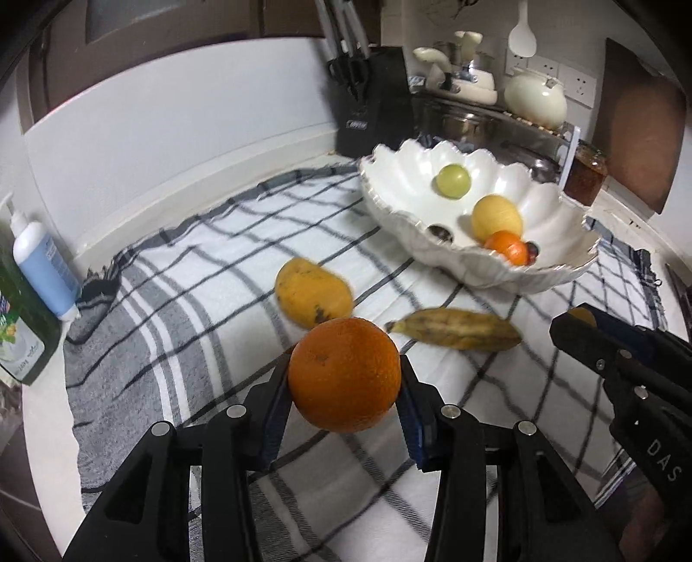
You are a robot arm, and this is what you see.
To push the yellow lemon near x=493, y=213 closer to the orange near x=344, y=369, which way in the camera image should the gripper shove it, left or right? Left
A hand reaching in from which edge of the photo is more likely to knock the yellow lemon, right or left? Right
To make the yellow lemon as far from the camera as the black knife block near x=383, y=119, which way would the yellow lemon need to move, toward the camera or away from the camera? Away from the camera
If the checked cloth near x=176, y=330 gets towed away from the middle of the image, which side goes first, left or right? Left
